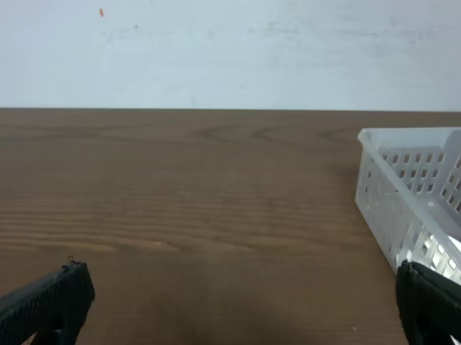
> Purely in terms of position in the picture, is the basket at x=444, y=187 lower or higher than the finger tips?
higher
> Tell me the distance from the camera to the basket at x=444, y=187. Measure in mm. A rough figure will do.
about 375 millimeters
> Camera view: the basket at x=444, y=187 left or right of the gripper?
right
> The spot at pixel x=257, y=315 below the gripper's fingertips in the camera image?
yes
